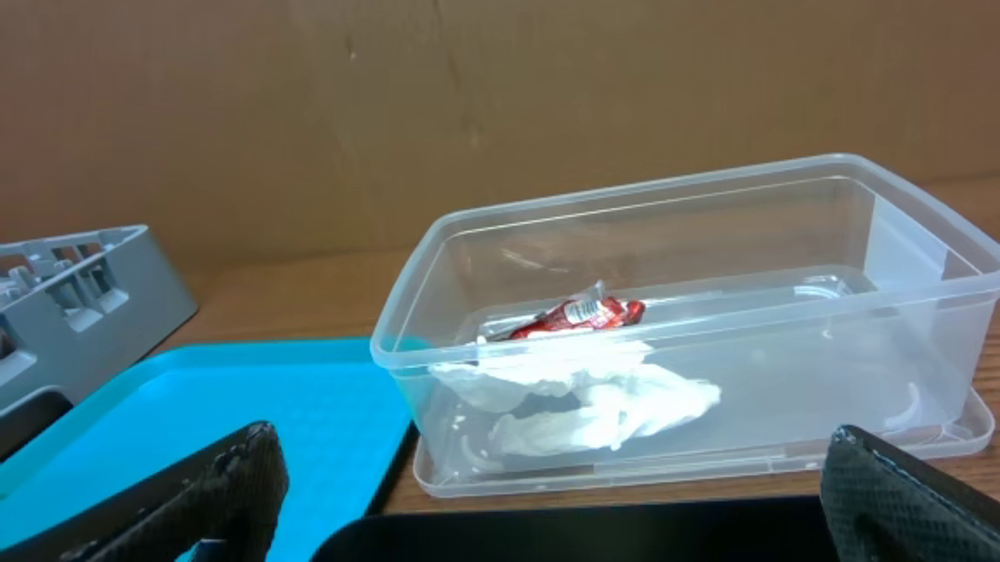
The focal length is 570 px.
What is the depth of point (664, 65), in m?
0.547
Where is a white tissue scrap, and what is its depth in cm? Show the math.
Position in the image: (650, 399)
Edge pixels: (501, 454), (701, 380)
Span in the image = √((701 - 501)² + (454 - 380)²) = 213 px
Physical span ≈ 11.9 cm
Distance = focal length × physical span / span in the image = 570 × 11.9 / 213 = 31.8 cm
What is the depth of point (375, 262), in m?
0.645
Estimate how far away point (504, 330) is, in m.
0.454
